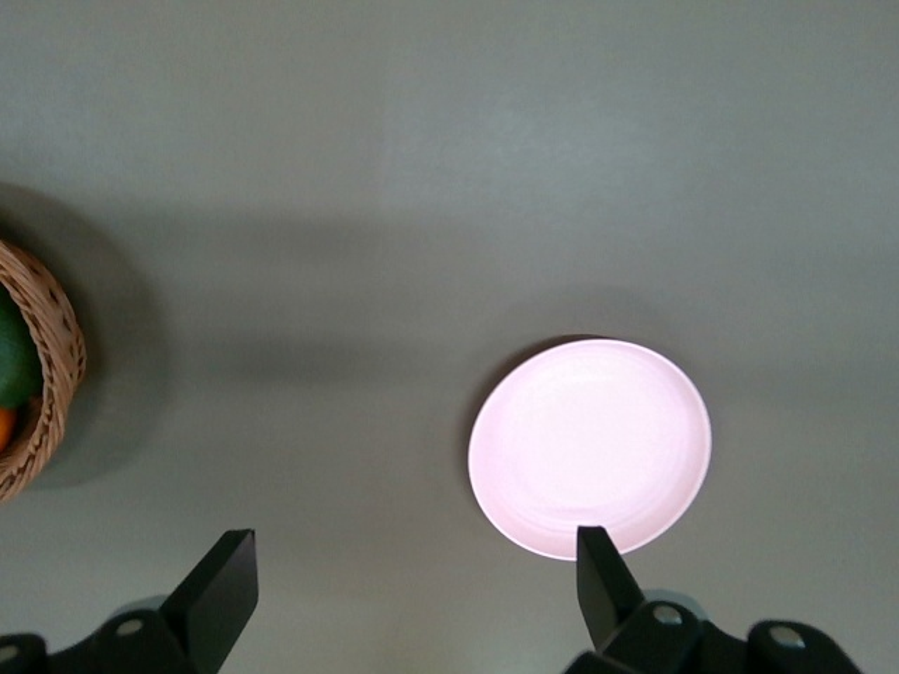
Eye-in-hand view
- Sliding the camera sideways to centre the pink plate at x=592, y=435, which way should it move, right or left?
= right
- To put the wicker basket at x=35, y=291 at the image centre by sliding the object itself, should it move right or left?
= right
